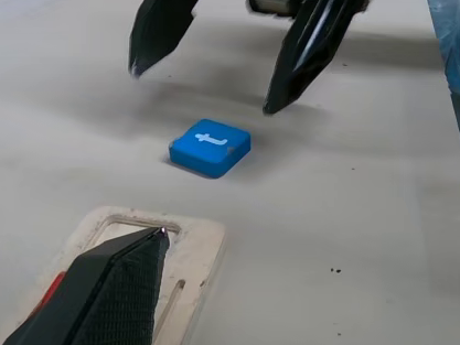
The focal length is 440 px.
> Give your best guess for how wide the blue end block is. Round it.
0.03 meters
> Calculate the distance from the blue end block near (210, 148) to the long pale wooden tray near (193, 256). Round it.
0.07 meters
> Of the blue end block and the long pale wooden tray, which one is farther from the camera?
the blue end block
